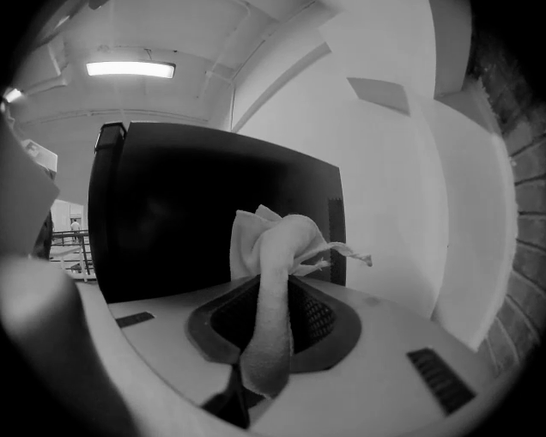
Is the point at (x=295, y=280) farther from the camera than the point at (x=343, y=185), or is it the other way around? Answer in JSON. {"estimate": "point at (x=343, y=185)"}
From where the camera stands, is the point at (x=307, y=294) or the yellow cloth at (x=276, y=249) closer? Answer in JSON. {"estimate": "point at (x=307, y=294)"}
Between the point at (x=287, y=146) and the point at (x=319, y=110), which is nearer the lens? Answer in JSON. {"estimate": "point at (x=319, y=110)"}
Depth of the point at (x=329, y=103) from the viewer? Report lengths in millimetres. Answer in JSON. {"estimate_mm": 497}
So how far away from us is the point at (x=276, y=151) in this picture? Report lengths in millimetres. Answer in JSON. {"estimate_mm": 163}
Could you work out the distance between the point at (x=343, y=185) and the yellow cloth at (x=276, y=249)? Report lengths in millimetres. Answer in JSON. {"estimate_mm": 517}
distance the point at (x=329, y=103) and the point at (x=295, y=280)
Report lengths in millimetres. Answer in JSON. {"estimate_mm": 801}
